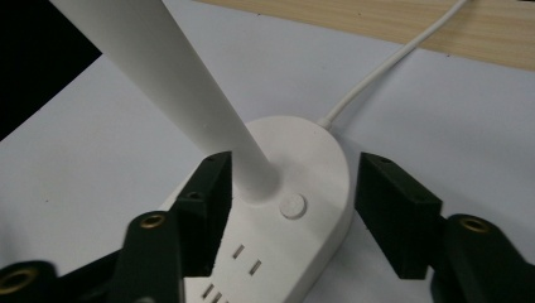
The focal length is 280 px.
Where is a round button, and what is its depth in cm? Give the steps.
Position in the image: (293, 206)
Opposite edges: (279, 207), (305, 207)
Span in the image = 305 - 279 = 26 px
True span ≈ 1.4 cm
Depth = focal length * true span / span in the image = 280 * 1.4 / 26 = 15.1 cm
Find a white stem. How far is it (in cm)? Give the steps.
Position in the image: (208, 100)
Opposite edges: (155, 105), (201, 59)
Span in the image = sqrt((201 - 155)^2 + (105 - 59)^2) = 65 px
True span ≈ 2.2 cm
Depth = focal length * true span / span in the image = 280 * 2.2 / 65 = 9.5 cm
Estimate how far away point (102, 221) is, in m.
0.230
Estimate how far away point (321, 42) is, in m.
0.248
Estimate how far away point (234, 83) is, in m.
0.262
